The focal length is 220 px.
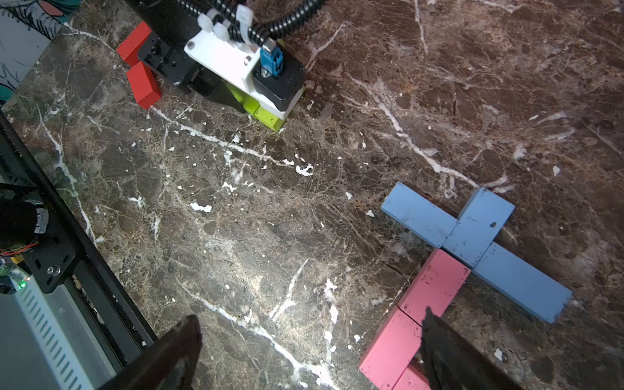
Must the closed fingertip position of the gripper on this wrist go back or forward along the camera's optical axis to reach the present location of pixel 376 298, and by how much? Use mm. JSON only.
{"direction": "forward", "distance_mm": 115}

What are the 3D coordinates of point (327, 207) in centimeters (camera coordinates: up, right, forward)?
(-0.8, 2.0, 23.5)

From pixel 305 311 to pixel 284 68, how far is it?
206 mm

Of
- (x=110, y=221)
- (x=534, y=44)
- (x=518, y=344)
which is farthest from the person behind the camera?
(x=110, y=221)

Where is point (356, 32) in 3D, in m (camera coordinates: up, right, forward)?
(0.189, 0.057, 0.264)

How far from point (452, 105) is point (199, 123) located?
0.993 ft

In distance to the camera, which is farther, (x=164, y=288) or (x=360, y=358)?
(x=164, y=288)

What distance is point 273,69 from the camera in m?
0.150

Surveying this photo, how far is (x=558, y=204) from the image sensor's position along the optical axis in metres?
0.190

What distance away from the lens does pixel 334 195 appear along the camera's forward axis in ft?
0.775

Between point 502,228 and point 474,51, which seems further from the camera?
point 474,51

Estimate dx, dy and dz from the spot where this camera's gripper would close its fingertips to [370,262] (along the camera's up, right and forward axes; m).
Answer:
(-0.007, 0.061, 0.121)

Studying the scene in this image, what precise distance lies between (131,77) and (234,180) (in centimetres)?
22.8

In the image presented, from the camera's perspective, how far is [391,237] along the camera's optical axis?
216 mm

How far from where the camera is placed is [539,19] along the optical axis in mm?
219

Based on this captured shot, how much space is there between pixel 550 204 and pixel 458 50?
0.544ft

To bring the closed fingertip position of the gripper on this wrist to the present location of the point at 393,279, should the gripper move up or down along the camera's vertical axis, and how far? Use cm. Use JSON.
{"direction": "down", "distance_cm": 2.0}

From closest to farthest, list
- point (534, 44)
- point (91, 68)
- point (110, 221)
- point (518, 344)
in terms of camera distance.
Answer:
1. point (518, 344)
2. point (534, 44)
3. point (110, 221)
4. point (91, 68)

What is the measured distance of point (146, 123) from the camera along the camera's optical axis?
12.50 inches

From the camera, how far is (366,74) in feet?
0.826

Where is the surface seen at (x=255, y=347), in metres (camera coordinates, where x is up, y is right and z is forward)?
(-0.143, -0.056, 0.228)

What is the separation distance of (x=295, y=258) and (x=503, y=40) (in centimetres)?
30.0

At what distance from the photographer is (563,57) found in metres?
0.209

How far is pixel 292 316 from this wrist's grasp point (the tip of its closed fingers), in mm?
144

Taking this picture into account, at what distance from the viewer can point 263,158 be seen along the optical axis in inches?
10.37

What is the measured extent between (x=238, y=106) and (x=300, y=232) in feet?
0.510

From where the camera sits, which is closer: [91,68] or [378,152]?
[378,152]
